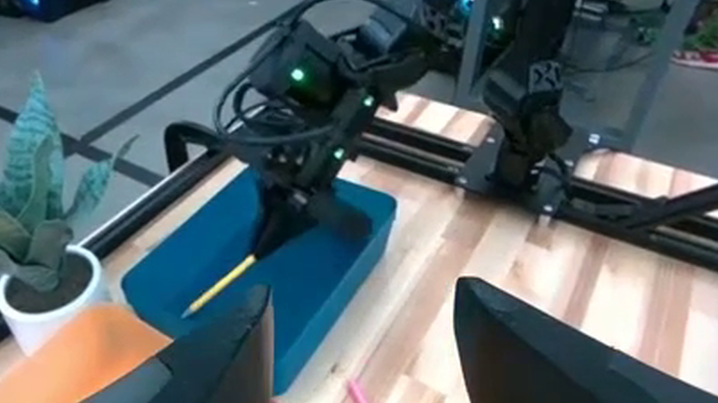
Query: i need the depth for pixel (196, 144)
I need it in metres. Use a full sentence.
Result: Pixel (196, 144) appears at a camera distance of 0.800 metres.
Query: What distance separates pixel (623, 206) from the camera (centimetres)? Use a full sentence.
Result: Pixel (623, 206) appears at a camera distance of 72.3 centimetres.
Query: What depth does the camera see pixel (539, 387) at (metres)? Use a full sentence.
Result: The z-distance from the camera to pixel (539, 387) is 0.075 metres.
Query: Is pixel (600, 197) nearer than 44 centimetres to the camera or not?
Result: No.
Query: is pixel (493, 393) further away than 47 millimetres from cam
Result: Yes.
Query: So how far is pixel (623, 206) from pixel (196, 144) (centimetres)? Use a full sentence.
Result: The distance of pixel (623, 206) from pixel (196, 144) is about 55.8 centimetres.
